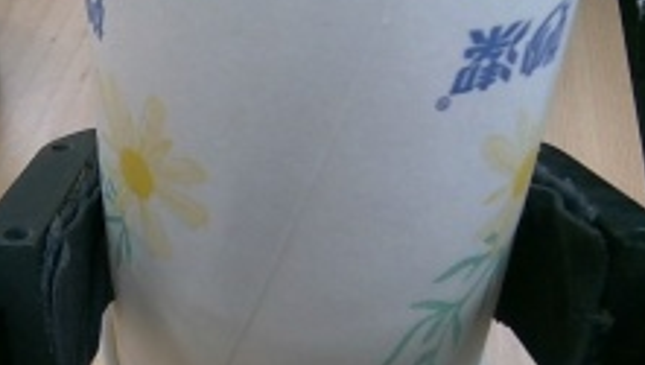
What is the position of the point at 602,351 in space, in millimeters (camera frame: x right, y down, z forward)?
(29, 18, 73)

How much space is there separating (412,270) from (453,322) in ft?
0.044

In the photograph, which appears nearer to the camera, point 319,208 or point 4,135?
point 319,208

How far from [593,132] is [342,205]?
0.222 m

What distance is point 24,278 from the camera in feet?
0.222

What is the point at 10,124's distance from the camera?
0.593 ft

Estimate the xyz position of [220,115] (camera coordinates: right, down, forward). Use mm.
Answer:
(-10, -6, 59)

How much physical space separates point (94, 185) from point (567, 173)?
6.5 centimetres

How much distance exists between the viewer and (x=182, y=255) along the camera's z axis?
0.229 ft

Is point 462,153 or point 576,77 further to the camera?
point 576,77

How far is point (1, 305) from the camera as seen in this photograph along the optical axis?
0.068 metres

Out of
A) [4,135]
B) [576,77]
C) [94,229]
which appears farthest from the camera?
[576,77]

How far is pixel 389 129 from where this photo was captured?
2.33 inches

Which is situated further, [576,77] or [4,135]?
[576,77]

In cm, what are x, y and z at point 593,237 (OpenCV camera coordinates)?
(2.9, 0.6, 7.4)

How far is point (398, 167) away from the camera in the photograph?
0.202 ft

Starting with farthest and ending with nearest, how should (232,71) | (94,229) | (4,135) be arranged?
(4,135)
(94,229)
(232,71)

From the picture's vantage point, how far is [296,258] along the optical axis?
0.066m

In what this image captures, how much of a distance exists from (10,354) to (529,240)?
2.62 inches

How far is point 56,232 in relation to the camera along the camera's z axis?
73 mm

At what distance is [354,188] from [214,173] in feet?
0.045

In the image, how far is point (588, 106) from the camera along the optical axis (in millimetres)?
265
